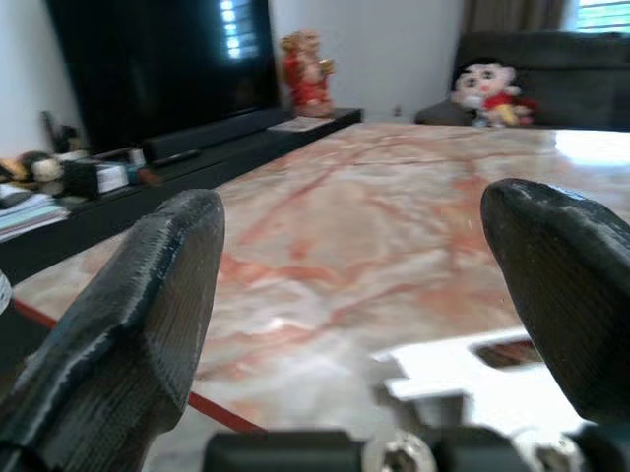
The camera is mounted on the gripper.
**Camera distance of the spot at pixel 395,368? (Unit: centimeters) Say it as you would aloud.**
twenty-six centimetres

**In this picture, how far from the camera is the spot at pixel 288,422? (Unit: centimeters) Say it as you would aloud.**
twenty-three centimetres

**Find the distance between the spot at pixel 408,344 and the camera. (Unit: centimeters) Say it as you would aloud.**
twenty-eight centimetres

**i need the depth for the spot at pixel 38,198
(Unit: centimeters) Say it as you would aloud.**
ninety-seven centimetres

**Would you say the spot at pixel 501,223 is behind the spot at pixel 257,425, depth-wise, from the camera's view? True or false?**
false

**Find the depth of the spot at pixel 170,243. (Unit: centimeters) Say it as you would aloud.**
seven centimetres

